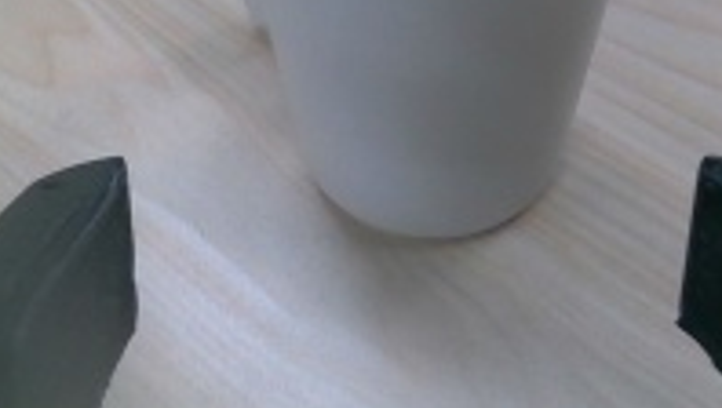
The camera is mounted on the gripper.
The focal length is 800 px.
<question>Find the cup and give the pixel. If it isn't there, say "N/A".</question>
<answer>x=443, y=12</answer>
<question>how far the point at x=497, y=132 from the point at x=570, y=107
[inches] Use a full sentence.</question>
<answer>Measured point to point, the point at x=497, y=132 and the point at x=570, y=107 are 1.0 inches apart.</answer>
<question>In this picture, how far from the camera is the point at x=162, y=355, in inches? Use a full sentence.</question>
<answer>The distance from the camera to the point at x=162, y=355 is 7.5 inches.</answer>
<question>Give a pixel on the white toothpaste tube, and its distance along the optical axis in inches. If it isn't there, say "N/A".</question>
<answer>N/A</answer>
